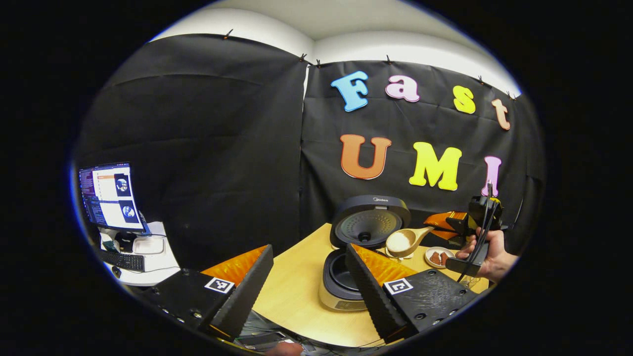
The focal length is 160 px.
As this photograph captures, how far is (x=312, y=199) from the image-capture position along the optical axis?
107.0cm

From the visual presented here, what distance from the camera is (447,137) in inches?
25.52

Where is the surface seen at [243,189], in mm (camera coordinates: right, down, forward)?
(-384, 53, 778)

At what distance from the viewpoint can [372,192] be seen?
901mm

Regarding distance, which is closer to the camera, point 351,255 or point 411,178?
point 351,255

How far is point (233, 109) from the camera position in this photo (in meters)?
0.64

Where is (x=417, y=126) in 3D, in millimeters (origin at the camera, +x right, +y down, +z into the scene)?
(595, -360, 737)

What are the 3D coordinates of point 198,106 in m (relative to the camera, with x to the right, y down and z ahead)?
(-0.534, -0.381, 0.492)

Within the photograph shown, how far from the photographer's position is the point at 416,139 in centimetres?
75.5

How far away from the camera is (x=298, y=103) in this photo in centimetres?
95.5

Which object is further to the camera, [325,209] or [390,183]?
[325,209]

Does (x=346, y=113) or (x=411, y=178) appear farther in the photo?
(x=346, y=113)

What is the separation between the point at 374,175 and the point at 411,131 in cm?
38.1

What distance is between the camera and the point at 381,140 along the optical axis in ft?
2.81

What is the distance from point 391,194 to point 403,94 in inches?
28.01

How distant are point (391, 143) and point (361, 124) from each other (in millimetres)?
225

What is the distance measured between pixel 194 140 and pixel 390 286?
0.80m

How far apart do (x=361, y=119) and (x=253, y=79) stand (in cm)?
70.6

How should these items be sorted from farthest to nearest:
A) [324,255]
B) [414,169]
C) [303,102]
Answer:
[303,102] → [414,169] → [324,255]

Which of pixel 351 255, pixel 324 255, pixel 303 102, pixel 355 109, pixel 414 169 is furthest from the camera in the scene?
pixel 303 102

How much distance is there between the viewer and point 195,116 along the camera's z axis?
50.0 centimetres

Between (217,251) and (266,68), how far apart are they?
1.24m

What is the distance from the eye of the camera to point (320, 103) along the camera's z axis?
0.97m
